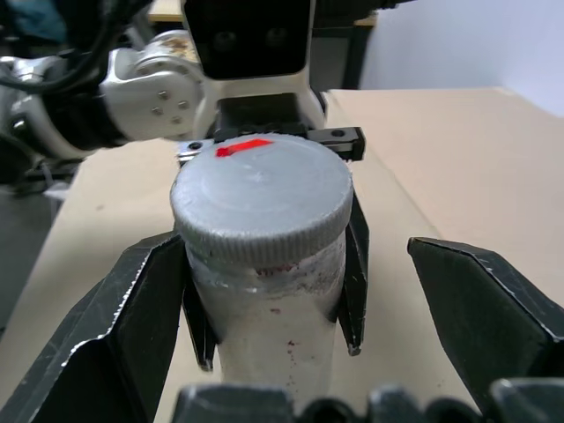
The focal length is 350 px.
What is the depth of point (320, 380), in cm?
11.0
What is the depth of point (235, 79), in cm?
13.5
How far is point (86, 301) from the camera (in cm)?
6.3
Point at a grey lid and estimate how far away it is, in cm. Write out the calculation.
Location: (269, 204)
Endpoints: (171, 200), (352, 200)
Size in the image = 352 − 171 = 181 px
True size ≈ 4.2 cm
Depth = focal length × true size / size in the image = 350 × 4.2 / 181 = 8.1 cm
